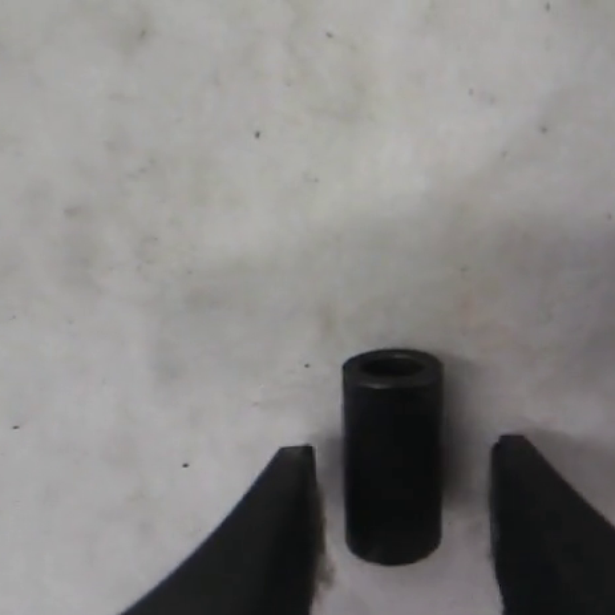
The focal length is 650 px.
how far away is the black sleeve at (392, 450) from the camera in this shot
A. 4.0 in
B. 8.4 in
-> A
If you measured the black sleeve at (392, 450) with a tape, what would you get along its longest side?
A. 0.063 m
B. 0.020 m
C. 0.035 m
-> C
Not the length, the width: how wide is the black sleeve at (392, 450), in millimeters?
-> 16 mm
